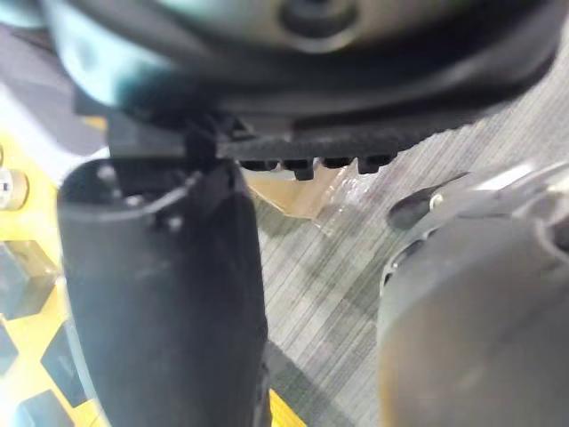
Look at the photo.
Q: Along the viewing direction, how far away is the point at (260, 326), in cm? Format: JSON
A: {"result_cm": 6.6}
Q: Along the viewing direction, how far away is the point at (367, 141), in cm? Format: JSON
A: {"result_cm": 6.8}
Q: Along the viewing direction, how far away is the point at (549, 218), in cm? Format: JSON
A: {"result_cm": 14.4}
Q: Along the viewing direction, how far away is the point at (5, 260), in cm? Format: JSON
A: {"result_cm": 52.9}
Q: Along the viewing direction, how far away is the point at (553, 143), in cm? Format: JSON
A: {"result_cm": 49.9}
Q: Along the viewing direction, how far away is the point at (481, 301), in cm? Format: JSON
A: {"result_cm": 12.8}
